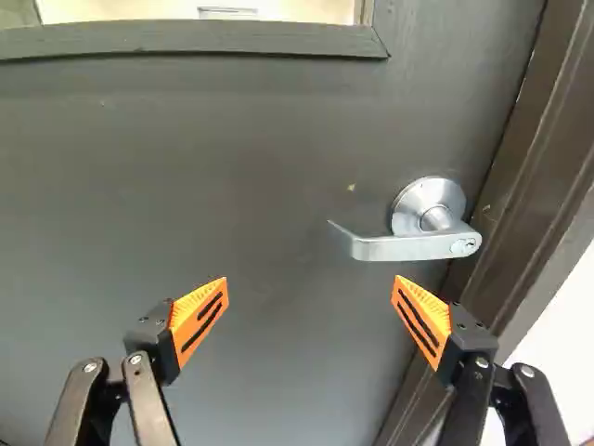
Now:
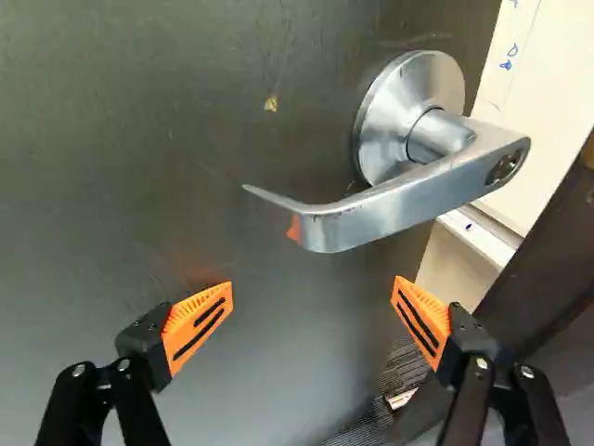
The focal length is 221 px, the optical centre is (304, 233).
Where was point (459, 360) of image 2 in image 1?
on the gripper
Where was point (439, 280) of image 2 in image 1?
hidden
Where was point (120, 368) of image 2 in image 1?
on the gripper
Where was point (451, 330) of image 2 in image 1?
on the gripper
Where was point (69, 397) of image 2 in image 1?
on the gripper
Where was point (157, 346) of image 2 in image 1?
on the gripper
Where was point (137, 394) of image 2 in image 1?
on the gripper
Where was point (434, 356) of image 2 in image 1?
on the gripper
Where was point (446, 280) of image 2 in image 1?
hidden
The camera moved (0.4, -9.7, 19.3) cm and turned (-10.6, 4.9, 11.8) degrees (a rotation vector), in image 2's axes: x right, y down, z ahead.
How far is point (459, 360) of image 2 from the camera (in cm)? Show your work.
Match in image 1: it moves with the camera, so can't triangulate
Depth ≈ 10.8 cm
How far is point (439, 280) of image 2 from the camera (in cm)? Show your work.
Match in image 1: hidden, so can't triangulate
Depth ≈ 93.0 cm
